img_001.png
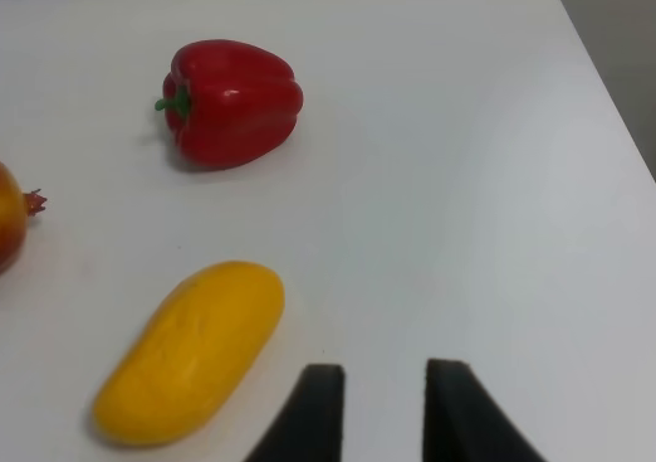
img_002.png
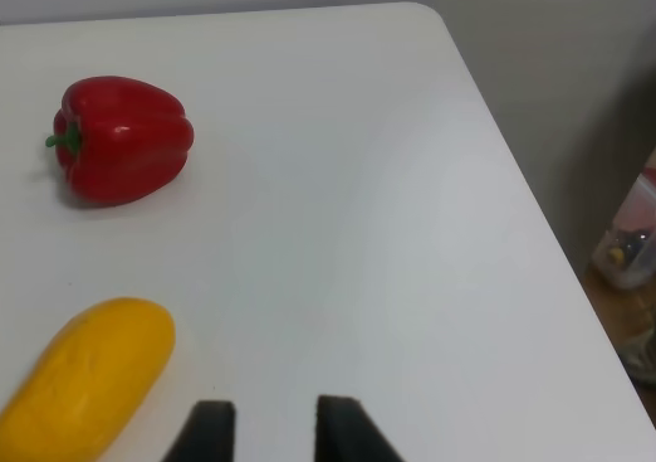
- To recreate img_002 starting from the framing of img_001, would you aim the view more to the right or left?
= right
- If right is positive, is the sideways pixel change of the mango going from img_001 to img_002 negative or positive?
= negative
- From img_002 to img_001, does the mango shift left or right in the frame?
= right
